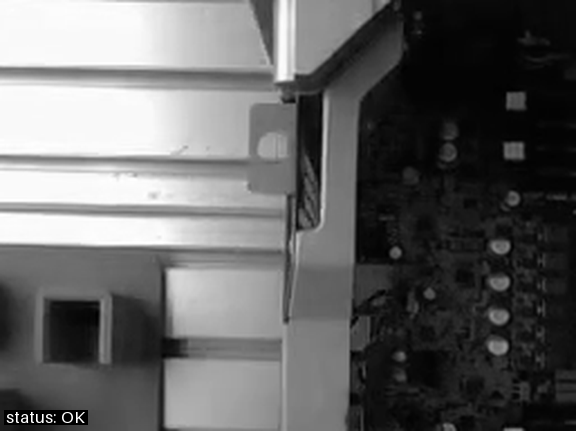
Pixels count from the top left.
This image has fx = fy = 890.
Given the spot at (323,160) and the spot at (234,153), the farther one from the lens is the spot at (234,153).
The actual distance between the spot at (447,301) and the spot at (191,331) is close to 11.3 centimeters.
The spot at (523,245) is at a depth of 36.5 centimeters.
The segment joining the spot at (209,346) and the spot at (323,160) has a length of 17.4 centimeters.
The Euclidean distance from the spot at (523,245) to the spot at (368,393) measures 8.9 centimeters.
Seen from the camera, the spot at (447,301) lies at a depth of 36.5 centimeters.
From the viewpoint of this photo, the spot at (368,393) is 35.3 centimeters away.
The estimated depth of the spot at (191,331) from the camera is 39.4 centimeters.
